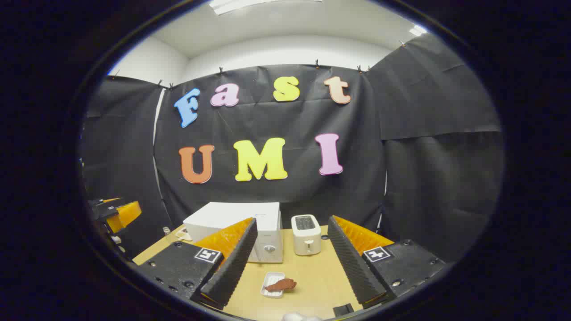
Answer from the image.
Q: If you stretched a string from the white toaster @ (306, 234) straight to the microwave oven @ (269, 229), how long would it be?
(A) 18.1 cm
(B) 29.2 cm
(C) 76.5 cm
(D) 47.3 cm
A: A
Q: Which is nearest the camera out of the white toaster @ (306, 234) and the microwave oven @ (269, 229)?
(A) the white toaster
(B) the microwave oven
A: B
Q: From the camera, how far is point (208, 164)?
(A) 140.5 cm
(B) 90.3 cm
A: B
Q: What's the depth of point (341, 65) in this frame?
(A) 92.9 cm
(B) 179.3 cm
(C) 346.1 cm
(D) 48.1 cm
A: A
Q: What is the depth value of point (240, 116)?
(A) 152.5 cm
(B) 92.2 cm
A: B
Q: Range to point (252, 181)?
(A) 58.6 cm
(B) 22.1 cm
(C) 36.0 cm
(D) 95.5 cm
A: D
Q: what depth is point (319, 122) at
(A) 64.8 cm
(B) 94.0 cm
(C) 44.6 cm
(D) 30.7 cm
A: B
